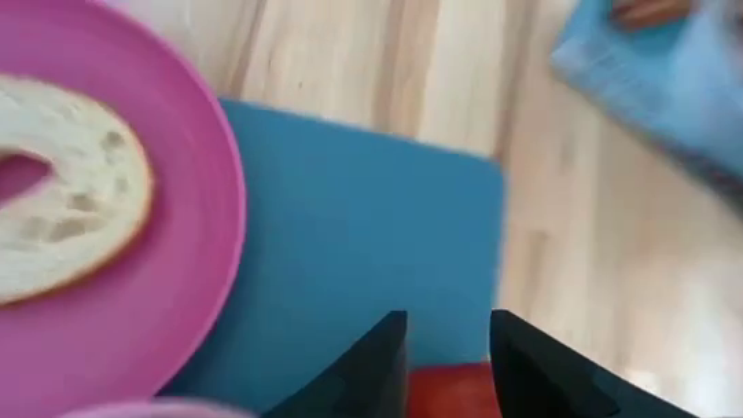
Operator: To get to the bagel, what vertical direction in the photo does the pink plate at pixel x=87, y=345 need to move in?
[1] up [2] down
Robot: 1
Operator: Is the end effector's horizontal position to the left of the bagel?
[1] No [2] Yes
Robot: 1
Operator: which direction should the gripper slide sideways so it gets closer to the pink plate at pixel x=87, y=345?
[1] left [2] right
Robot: 1
